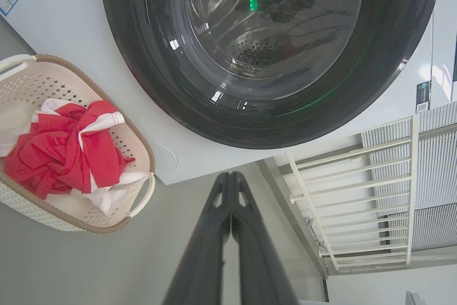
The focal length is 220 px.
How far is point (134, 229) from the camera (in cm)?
56.5
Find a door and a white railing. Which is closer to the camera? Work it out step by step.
Door: at (141, 77), depth ≈ 39.1 cm
White railing: at (367, 188), depth ≈ 179.1 cm
Comparison: 39.1 < 179.1
Answer: door
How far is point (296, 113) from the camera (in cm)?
41.0
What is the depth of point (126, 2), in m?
0.320
